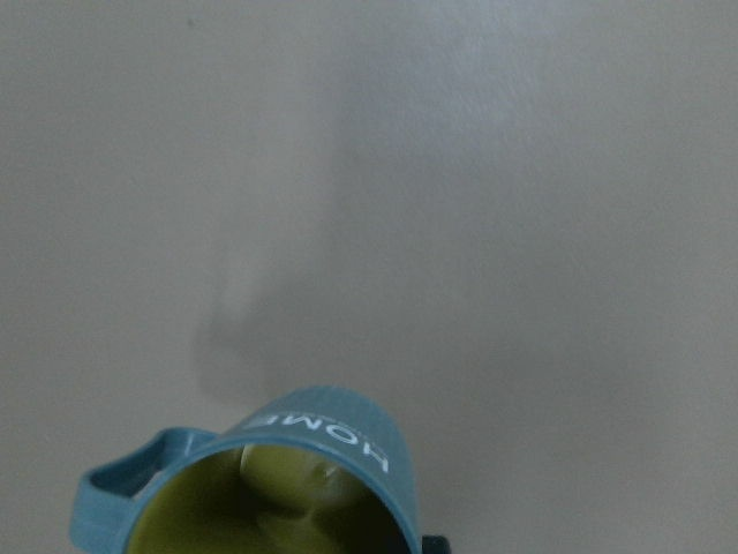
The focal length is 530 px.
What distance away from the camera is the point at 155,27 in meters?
0.306

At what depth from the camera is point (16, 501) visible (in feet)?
0.911

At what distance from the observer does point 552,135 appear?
28.9 centimetres

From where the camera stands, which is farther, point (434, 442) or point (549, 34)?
point (549, 34)

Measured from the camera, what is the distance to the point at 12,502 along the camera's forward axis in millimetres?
278

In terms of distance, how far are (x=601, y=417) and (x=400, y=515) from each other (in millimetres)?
157

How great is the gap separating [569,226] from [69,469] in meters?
0.292

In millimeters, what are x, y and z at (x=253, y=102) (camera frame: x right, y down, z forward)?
(-66, -97, 298)

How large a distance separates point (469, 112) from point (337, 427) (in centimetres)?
19.2

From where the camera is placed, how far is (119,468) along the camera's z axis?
18.5 cm

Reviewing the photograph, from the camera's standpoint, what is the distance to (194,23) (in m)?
0.305

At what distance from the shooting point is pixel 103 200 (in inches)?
11.61

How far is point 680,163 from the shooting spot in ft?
0.935

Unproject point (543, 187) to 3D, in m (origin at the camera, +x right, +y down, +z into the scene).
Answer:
(0.093, -0.047, 0.286)

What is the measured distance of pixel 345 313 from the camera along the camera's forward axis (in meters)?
0.282

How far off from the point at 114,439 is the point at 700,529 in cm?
30.1

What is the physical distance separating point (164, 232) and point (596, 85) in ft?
0.819

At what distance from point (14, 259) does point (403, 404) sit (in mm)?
227

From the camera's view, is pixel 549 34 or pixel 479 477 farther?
pixel 549 34

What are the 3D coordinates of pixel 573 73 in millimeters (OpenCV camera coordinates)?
(112, -111, 293)
